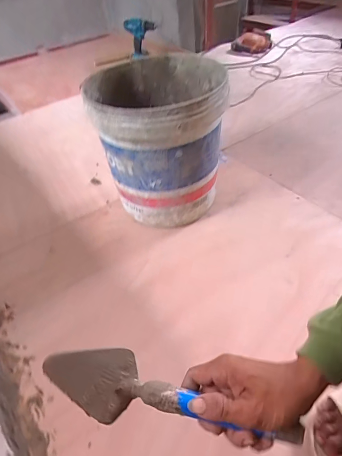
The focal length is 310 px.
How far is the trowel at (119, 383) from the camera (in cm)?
33.6
